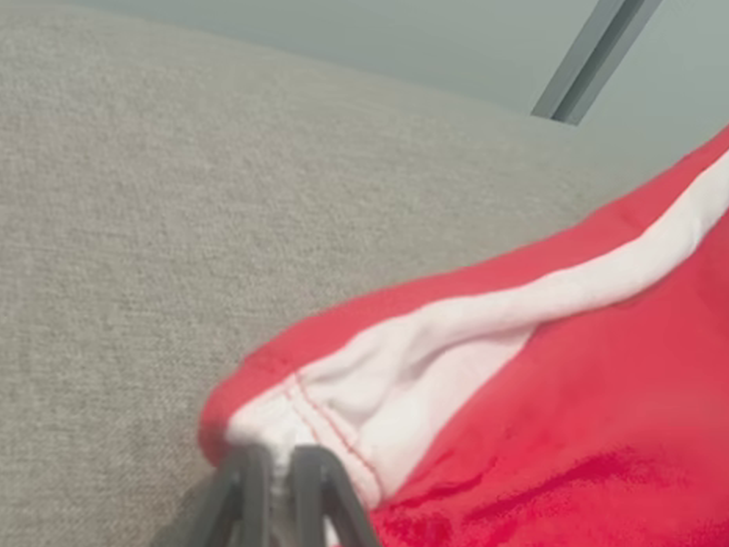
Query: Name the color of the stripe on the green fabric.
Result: The fabric is red; its stripe is white.
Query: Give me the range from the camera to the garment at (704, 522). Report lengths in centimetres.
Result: approx. 17.7cm
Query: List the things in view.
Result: Red and white fabric, gray textured surface, gripper fingers, metallic strip
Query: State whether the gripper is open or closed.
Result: The gripper looks nearly closed, with its fingers close together at the fabric's edge.
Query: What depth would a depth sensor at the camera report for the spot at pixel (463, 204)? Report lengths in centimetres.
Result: approx. 27.6cm
